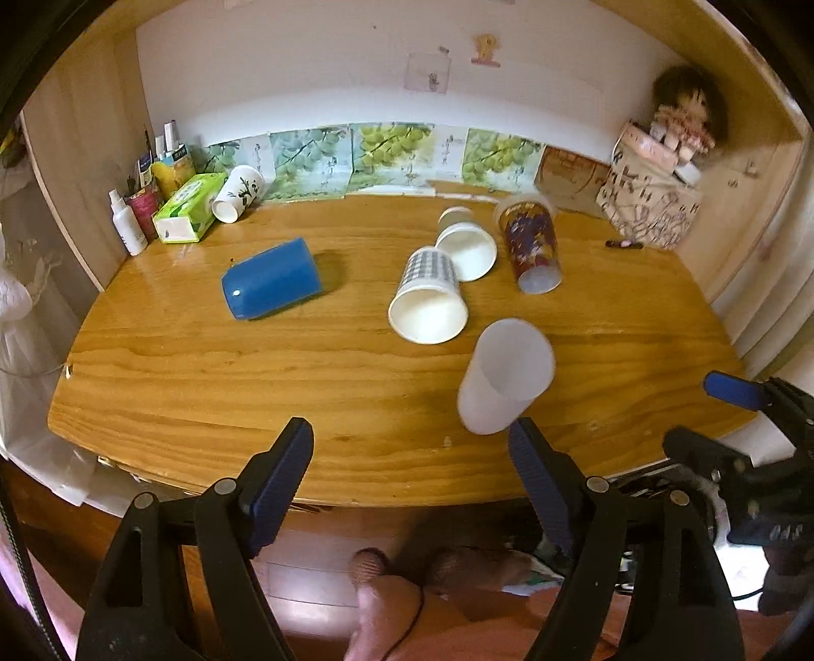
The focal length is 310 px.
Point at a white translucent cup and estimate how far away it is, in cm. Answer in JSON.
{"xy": [510, 370], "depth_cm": 20.1}
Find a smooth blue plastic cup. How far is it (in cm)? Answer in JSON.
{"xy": [281, 276], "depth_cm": 29.3}
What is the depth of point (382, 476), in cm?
23.9
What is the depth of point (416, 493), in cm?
23.3
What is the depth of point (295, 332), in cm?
31.4
